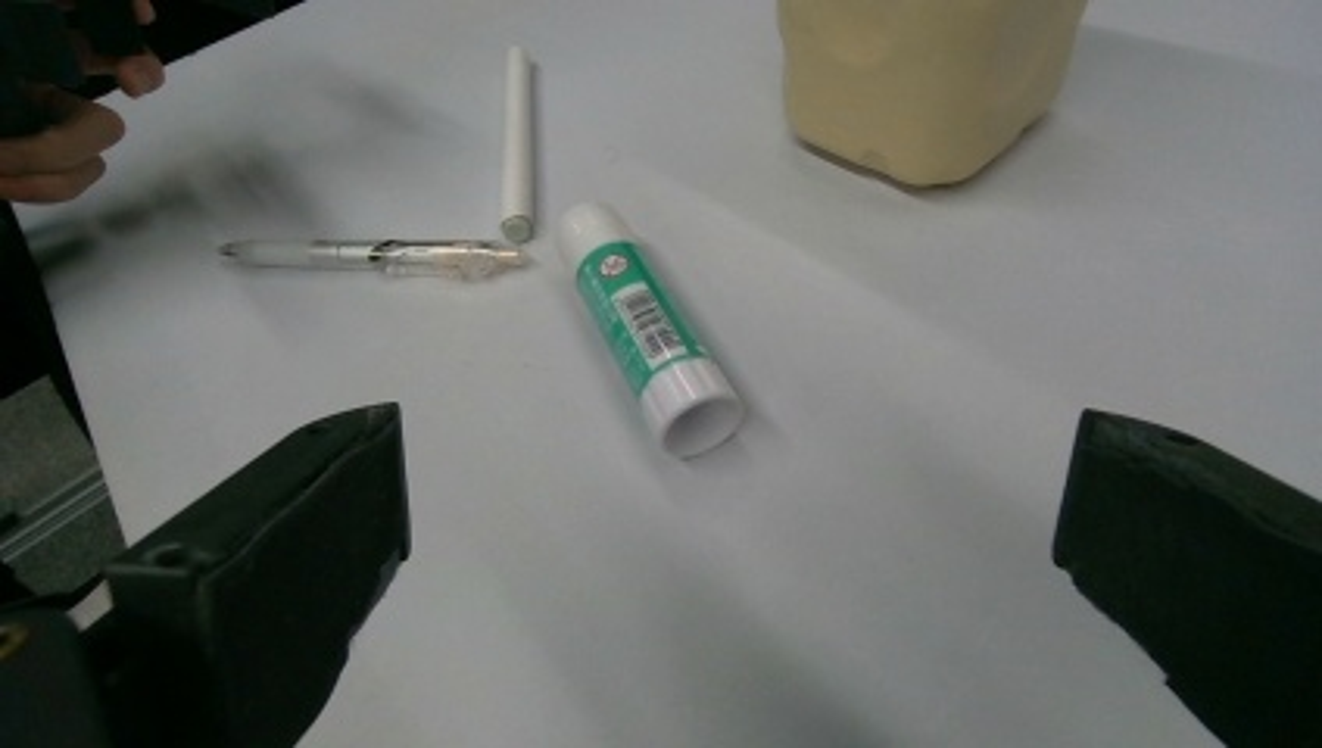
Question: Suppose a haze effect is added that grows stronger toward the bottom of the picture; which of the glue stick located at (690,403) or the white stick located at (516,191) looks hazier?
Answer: The glue stick

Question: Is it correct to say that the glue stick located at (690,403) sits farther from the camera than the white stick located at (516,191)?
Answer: No

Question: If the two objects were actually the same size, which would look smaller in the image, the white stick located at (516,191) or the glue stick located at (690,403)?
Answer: The white stick

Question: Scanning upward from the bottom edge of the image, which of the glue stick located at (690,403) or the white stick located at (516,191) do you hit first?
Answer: The glue stick

